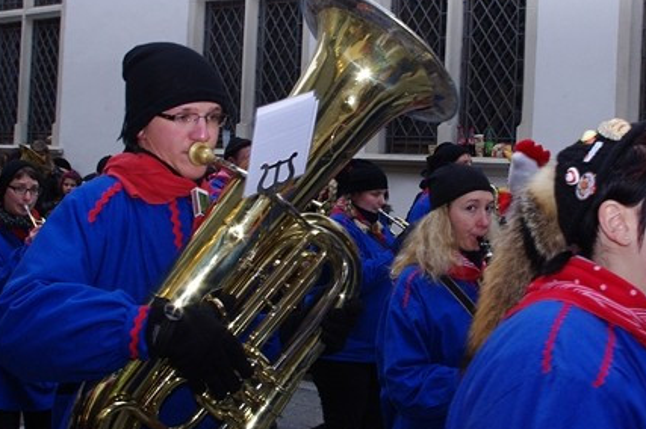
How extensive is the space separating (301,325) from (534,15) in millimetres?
6462

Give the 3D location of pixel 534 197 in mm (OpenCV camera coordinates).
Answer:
(489, -40, 2437)

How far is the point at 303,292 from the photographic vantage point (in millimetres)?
2891

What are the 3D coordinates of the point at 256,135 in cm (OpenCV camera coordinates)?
(-16, -19, 259)

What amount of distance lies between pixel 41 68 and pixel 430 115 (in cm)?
1121

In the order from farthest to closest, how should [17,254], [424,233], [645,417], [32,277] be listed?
[17,254], [424,233], [32,277], [645,417]

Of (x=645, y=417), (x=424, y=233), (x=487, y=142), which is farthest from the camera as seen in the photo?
(x=487, y=142)

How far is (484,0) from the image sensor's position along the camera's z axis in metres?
9.51

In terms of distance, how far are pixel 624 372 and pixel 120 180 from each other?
1.58m

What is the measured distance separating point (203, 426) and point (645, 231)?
142 centimetres

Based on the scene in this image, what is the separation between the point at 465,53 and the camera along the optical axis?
968cm

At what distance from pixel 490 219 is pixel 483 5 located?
585 centimetres

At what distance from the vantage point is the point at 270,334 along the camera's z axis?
285 cm

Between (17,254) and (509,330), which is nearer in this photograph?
(509,330)

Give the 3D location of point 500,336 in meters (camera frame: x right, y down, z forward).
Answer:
(0.29, 0.20, 1.76)

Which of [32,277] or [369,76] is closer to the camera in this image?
[32,277]

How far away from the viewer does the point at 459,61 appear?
9612 mm

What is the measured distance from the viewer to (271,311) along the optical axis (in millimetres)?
2861

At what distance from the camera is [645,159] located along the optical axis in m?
1.86

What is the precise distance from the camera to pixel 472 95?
9.58 m

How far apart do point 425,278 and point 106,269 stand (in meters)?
1.49

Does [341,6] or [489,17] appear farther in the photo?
[489,17]

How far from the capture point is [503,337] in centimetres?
174
